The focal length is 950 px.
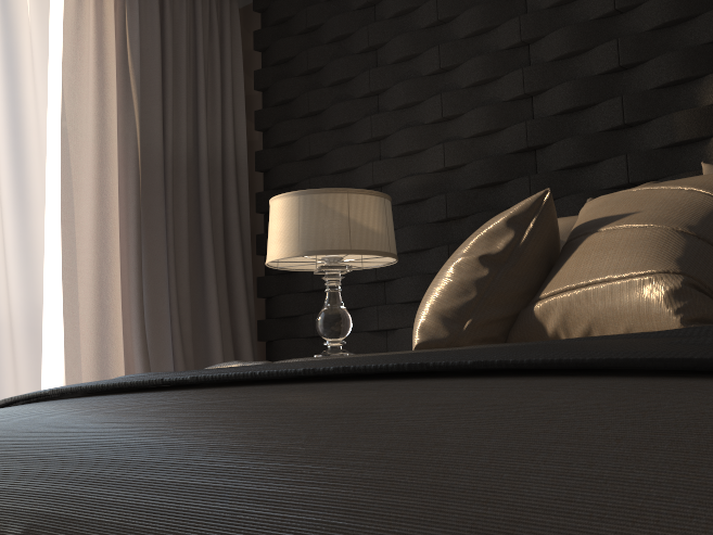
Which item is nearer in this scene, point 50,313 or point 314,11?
point 50,313

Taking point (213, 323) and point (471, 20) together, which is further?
point (213, 323)

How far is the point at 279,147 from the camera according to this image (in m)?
4.47

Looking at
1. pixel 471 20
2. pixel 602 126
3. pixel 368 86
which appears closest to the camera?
pixel 602 126

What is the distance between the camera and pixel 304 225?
3.20m

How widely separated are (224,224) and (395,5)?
4.35 ft

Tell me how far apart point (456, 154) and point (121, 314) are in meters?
1.49

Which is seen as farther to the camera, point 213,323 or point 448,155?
point 213,323

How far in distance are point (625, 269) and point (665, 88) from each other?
1.36 m

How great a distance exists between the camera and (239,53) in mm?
4698

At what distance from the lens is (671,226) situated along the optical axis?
6.14 ft

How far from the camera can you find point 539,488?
70 centimetres

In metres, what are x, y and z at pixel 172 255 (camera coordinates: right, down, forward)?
(-0.79, -0.05, 4.18)

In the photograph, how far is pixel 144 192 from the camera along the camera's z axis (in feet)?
13.7

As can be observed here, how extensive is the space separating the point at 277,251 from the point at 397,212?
0.76 metres

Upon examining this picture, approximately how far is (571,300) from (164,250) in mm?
2535

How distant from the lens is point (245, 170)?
4611 millimetres

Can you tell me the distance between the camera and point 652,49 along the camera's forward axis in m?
3.03

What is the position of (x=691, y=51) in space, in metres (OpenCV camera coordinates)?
(1.06, -0.68, 2.91)

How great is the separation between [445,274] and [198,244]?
94.1 inches

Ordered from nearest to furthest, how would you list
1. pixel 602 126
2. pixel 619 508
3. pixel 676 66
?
pixel 619 508, pixel 676 66, pixel 602 126

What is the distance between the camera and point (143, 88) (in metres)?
4.22

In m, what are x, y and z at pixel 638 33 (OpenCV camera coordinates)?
(0.93, -0.77, 3.06)
